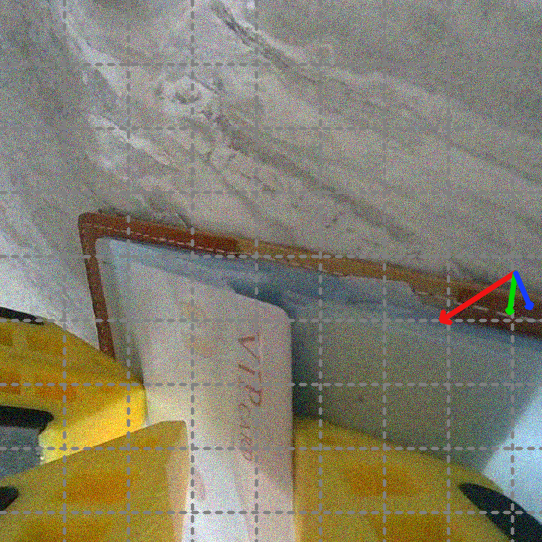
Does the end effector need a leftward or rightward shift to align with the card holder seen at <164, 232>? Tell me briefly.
Should be left.
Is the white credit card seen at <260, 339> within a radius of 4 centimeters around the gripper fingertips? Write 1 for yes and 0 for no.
1
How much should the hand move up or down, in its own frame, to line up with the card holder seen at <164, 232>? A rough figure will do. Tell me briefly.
About 4 centimeters up.
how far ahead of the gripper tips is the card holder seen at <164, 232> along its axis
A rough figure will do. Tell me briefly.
Something like 3 centimeters.
